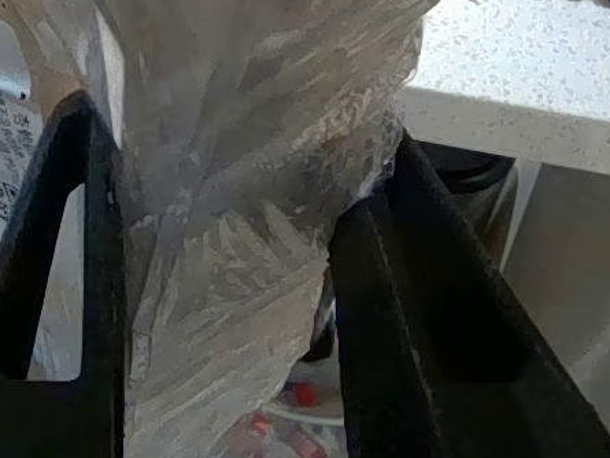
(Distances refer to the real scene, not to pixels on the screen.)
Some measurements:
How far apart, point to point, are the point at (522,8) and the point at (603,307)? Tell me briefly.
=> About 40.0 cm.
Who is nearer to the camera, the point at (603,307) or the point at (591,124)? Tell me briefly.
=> the point at (591,124)
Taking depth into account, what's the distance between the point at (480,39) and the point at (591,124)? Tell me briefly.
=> I'd say 7.1 cm.
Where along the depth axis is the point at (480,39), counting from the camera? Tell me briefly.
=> That's 48.8 cm.
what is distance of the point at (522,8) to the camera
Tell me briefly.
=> Close to 50.8 cm.
